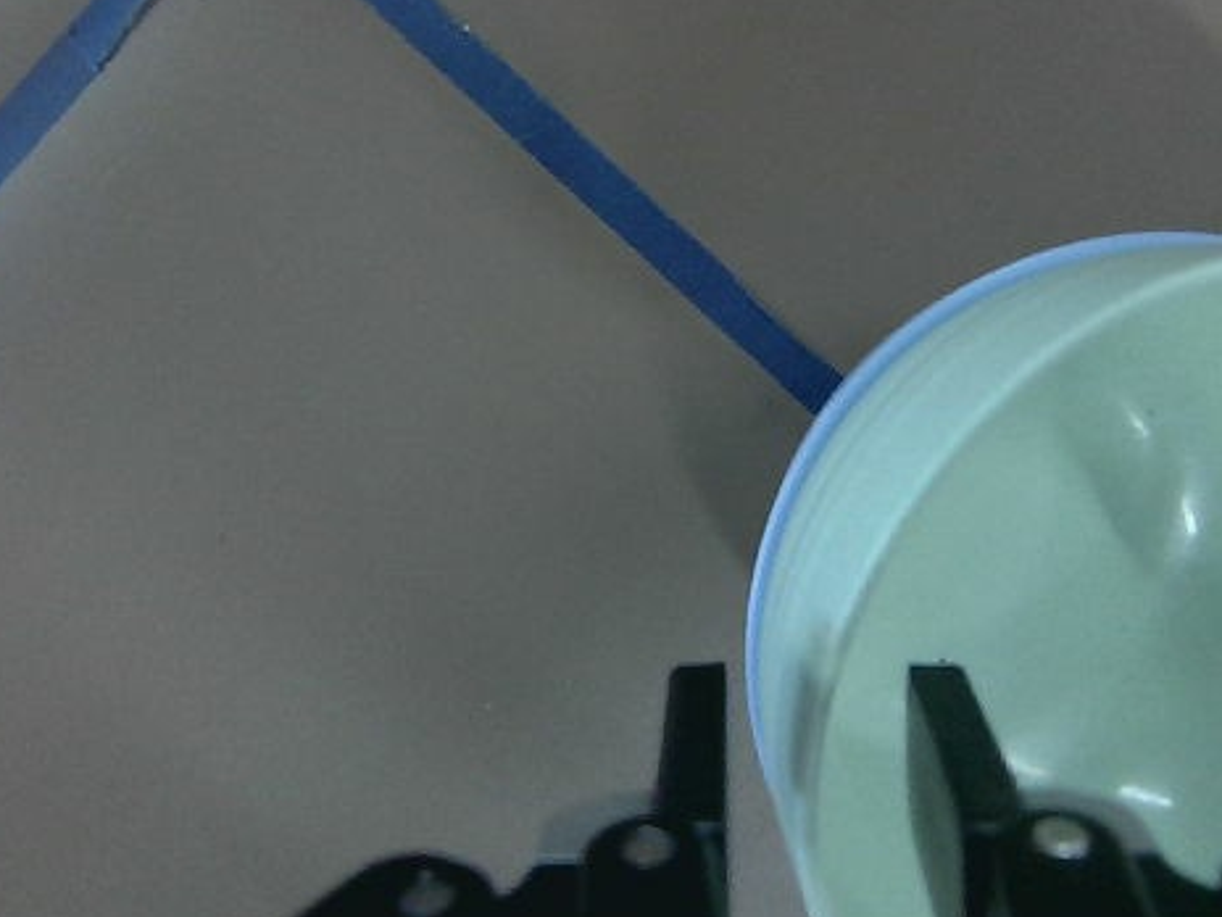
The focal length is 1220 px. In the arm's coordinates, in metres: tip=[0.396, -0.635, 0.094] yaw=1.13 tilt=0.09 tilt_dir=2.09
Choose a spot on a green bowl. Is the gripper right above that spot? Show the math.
Green bowl: pixel (1186, 486)
Where the gripper would land: (799, 684)
Gap right in the picture ≈ 0.080 m
Gap up in the picture ≈ 0.019 m
Picture right, in the arm's axes = (cos(yaw), sin(yaw)) = (cos(1.13), sin(1.13)) = (0.427, 0.904)
Picture up, in the arm's axes = (-sin(yaw), cos(yaw)) = (-0.904, 0.427)
Move = gap right × picture right + gap up × picture up = 0.080 × (0.427, 0.904) + 0.019 × (-0.904, 0.427) = (0.017, 0.080) m
Target = tip + move = (0.396, -0.635) + (0.017, 0.080) = (0.413, -0.555) m
Length of the move = √(0.017² + 0.080²) = 0.082 m
Lined up (within 0.02 m)? 0.082 ≥ 0.02, so no
